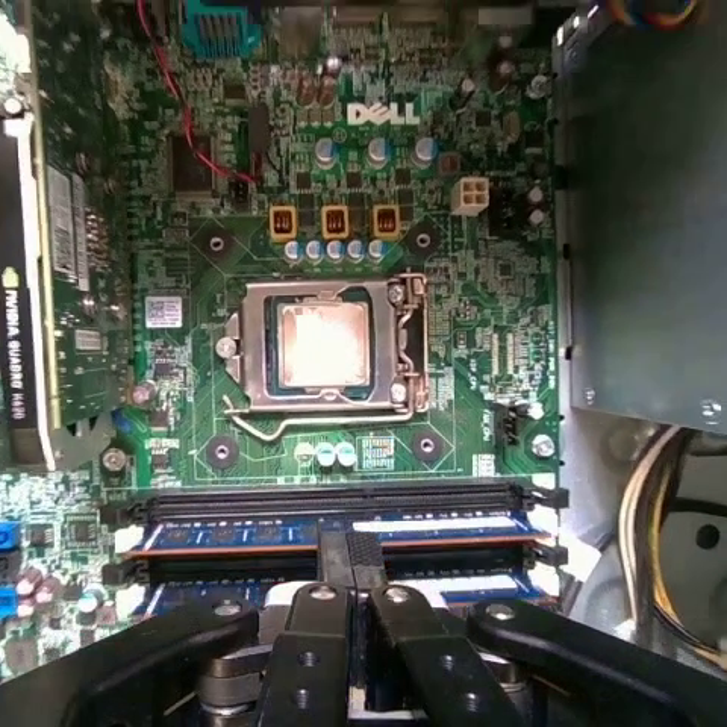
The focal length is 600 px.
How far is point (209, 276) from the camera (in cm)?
21.6
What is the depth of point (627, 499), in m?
0.220
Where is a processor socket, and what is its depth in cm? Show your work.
Location: (308, 347)
Edges: (227, 363), (426, 351)
Apparent size = sqrt((426 - 227)^2 + (363 - 351)^2) = 199 px
Physical size: about 7.2 cm
Depth = focal length * physical size / apparent size = 600 * 7.2 / 199 = 21.7 cm
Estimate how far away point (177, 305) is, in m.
0.216
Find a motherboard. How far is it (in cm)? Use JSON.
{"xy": [203, 246], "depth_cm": 21.5}
